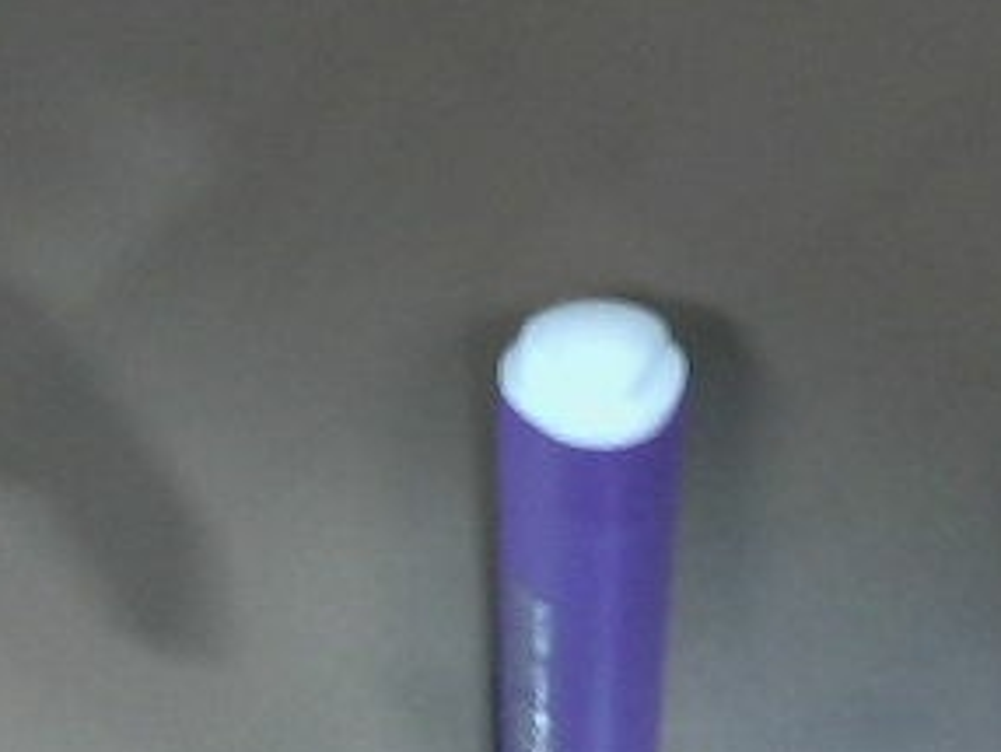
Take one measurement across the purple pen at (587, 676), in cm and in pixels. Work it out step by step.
Physical span ≈ 1.5 cm
Edges: (498, 676), (659, 676)
Apparent span = 659 − 498 = 161 px
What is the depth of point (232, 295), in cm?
13.5
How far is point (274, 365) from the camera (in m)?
0.139
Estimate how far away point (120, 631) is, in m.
0.155
